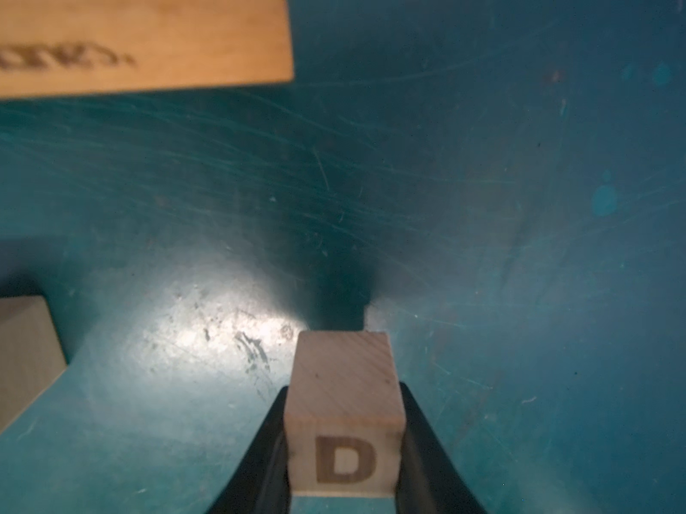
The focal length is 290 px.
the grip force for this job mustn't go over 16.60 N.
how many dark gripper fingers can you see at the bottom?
there are two dark fingers.
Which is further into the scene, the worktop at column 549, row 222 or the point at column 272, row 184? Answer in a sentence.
Given the worktop at column 549, row 222 and the point at column 272, row 184, the farther one from the lens is the worktop at column 549, row 222.
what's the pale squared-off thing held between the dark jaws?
a wooden block
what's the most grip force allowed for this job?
16.60 N
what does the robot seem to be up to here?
moving a lettered wooden block
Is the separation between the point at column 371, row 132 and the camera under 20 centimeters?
Yes
